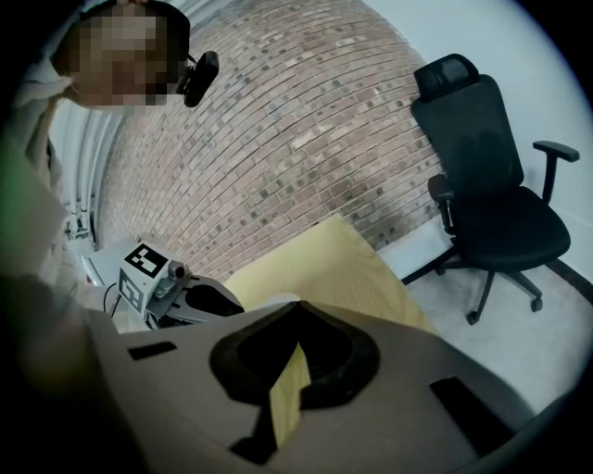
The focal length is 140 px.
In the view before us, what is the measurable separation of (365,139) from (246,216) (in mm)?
759

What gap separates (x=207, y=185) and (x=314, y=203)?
2.116 feet

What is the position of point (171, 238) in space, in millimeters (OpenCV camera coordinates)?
(-1014, 52, 897)

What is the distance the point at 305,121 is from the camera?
57.8 centimetres

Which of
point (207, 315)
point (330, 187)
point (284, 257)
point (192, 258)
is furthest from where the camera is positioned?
point (192, 258)

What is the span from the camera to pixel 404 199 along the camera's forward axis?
659 millimetres

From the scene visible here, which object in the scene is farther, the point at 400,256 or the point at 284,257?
the point at 400,256

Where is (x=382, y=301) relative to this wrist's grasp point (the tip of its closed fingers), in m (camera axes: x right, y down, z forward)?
(0.107, 0.030, 0.035)

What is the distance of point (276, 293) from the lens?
0.30 m

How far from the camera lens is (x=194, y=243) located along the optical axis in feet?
2.91

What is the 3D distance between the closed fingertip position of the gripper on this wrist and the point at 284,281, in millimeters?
226

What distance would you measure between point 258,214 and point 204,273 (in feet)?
2.38

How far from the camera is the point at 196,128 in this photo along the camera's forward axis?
604mm

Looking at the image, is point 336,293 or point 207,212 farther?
point 207,212

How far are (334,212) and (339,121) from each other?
465 mm

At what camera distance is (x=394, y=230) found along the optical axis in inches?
28.71

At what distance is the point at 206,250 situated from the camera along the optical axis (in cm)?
90.0

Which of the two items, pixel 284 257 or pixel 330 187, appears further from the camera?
pixel 330 187

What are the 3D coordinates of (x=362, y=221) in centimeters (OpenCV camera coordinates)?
(35.8, -5.7, 73.0)

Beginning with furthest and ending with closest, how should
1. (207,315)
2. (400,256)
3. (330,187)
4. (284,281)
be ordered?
1. (400,256)
2. (330,187)
3. (284,281)
4. (207,315)

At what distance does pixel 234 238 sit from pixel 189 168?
0.53m

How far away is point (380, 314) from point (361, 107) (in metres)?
0.84

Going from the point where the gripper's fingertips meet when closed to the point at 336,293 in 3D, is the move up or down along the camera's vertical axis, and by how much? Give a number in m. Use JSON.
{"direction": "down", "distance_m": 0.041}

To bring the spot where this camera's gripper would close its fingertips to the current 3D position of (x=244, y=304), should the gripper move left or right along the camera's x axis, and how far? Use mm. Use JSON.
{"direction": "left", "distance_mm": 137}

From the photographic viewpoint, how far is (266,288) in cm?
34.7

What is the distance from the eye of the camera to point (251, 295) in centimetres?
35.5

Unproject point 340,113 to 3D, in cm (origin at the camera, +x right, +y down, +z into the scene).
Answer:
(20.8, -58.1, 54.6)
